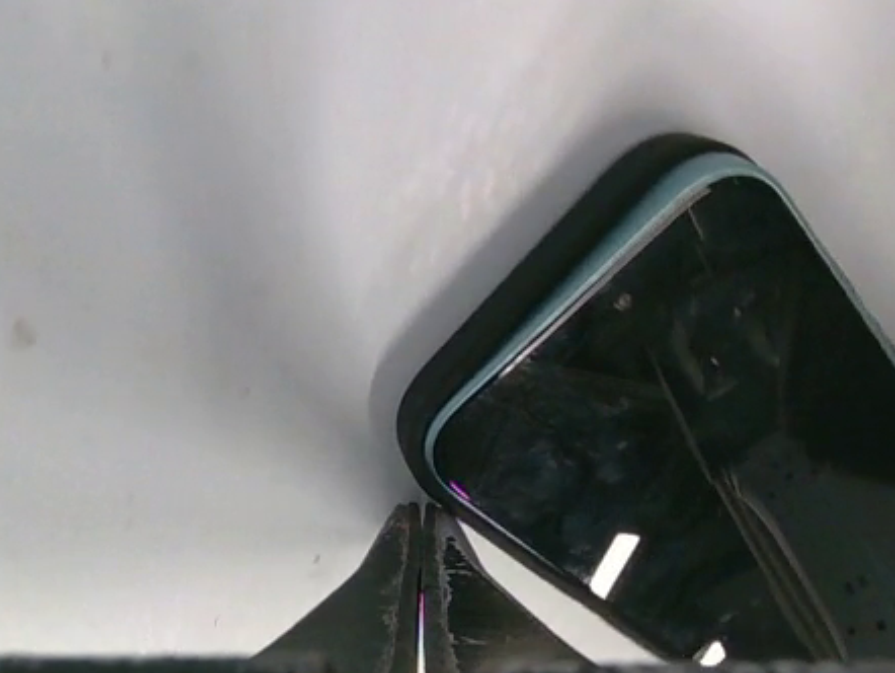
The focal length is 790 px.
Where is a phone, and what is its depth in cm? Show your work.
Position in the image: (675, 416)
Opposite edges: (591, 606), (869, 317)
Apparent size = sqrt((869 - 591)^2 + (606 - 317)^2) = 401 px
True size ≈ 7.3 cm
Distance from the camera = focal length * true size / apparent size = 790 * 7.3 / 401 = 14.4 cm
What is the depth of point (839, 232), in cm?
14.4
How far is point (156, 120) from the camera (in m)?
0.11
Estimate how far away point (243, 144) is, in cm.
11.5
